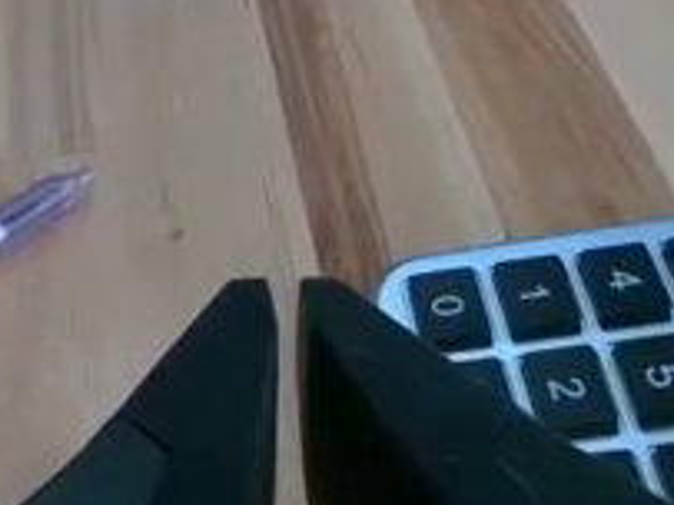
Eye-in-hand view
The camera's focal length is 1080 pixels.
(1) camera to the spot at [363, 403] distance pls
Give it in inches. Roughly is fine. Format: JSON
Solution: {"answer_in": 3}
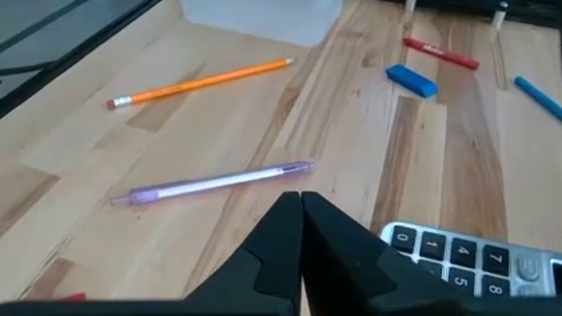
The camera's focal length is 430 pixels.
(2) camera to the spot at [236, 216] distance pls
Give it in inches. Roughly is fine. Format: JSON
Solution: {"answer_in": 12}
